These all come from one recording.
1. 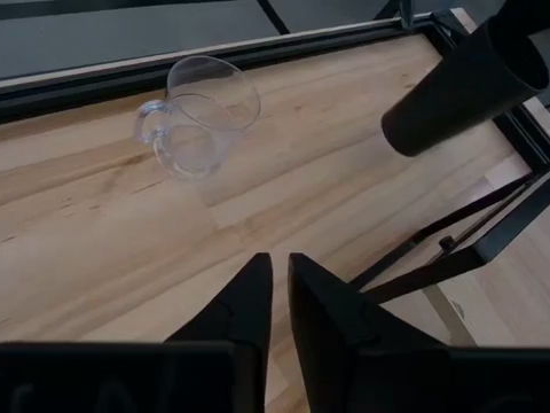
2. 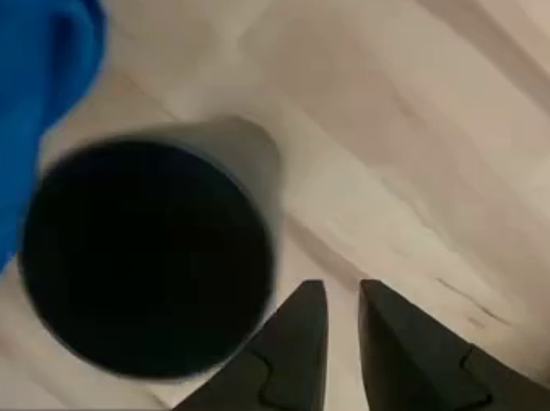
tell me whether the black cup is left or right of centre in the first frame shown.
right
